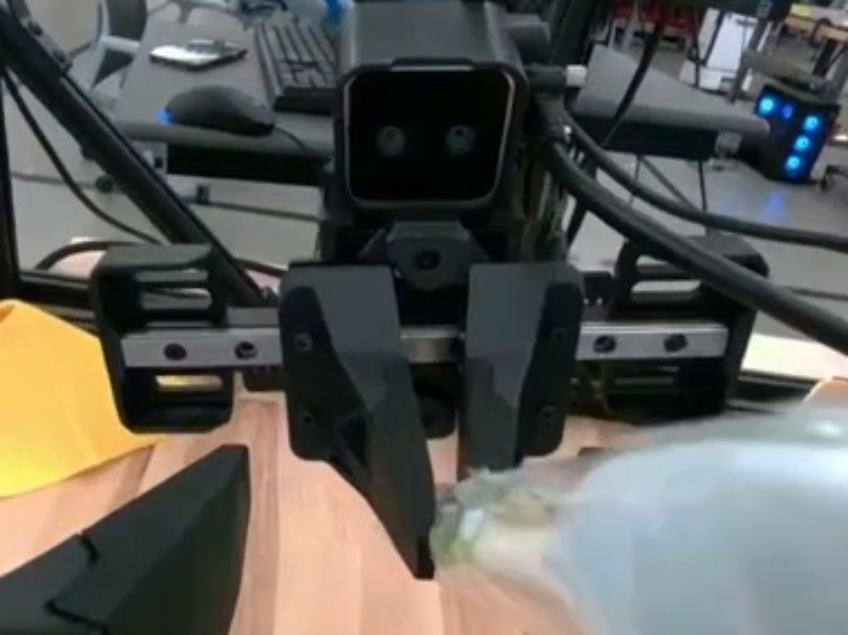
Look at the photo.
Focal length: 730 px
Operator: I need the approach-axis distance from the fingertips to the yellow cloth-like cone. (in millimeters) A rough figure will do. Number only.
Robot: 284
Operator: The gripper needs to line up with the yellow cloth-like cone; what side-to-side move does that take? (in millimeters) A rough figure will do. Number only. Count right as positive.
Robot: -198
